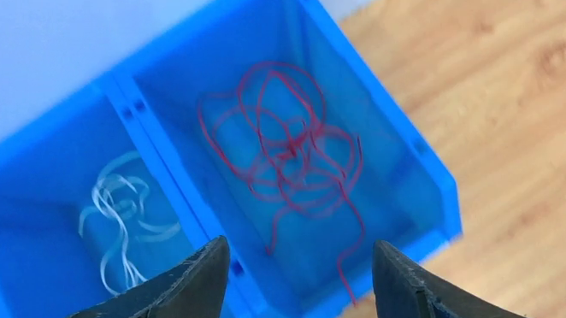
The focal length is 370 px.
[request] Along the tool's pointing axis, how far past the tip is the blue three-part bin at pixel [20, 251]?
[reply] About 2.8 inches
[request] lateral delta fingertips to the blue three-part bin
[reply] 8.7 inches to the left
